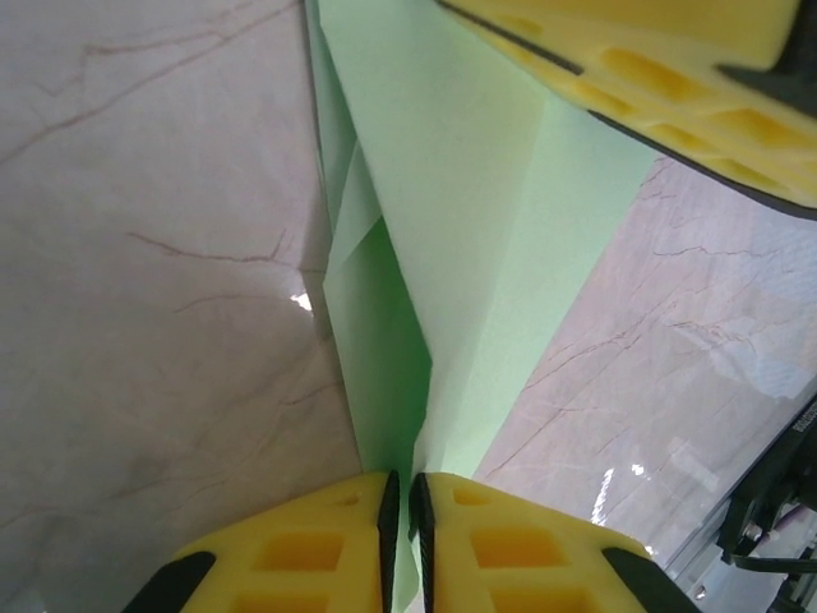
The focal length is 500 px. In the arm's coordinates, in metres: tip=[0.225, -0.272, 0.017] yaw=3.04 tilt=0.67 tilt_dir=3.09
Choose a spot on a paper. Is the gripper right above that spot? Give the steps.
Paper: pixel (458, 190)
Going straight down, the gripper lands at: (405, 497)
Gap right in the picture ≈ 0.012 m
Gap up in the picture ≈ 0.056 m
Picture right, in the arm's axes = (cos(yaw), sin(yaw)) = (cos(3.04), sin(3.04)) = (-0.995, 0.101)
Picture up, in the arm's axes = (-sin(yaw), cos(yaw)) = (-0.101, -0.995)
Move = gap right × picture right + gap up × picture up = 0.012 × (-0.995, 0.101) + 0.056 × (-0.101, -0.995) = (-0.018, -0.055) m
New position = tip + move = (0.225, -0.272) + (-0.018, -0.055) = (0.207, -0.327) m
Distance to move = √((-0.018)² + (-0.055)²) = 0.058 m
Lined up (within 0.02 m)? 0.058 ≥ 0.02, so no
